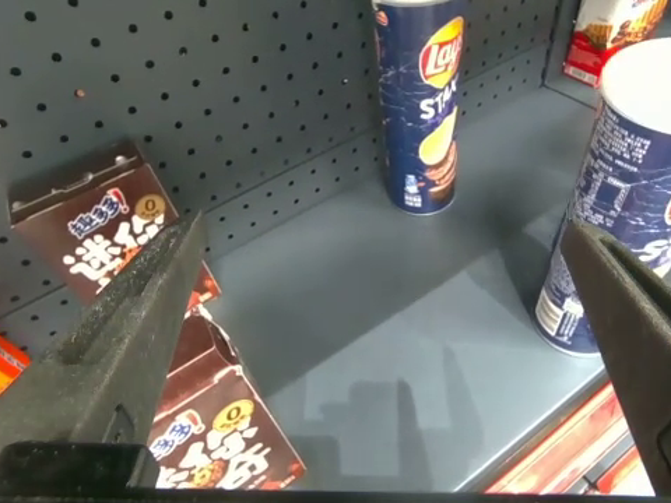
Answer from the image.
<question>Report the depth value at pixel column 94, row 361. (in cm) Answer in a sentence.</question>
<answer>The z-distance from the camera to pixel column 94, row 361 is 7.6 cm.</answer>
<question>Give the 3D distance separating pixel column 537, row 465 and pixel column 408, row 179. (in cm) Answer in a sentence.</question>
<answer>The direct distance between pixel column 537, row 465 and pixel column 408, row 179 works out to 24.9 cm.</answer>
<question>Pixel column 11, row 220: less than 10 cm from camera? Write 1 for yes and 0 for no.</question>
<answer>0</answer>
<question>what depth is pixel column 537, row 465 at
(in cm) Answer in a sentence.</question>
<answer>From the lens, pixel column 537, row 465 is about 29.9 cm away.</answer>
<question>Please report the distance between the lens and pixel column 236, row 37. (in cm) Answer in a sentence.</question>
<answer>Relative to the camera, pixel column 236, row 37 sits at a depth of 34.1 cm.</answer>
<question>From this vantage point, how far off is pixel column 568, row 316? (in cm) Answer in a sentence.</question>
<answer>In this image, the depth of pixel column 568, row 316 is roughly 31.1 cm.</answer>
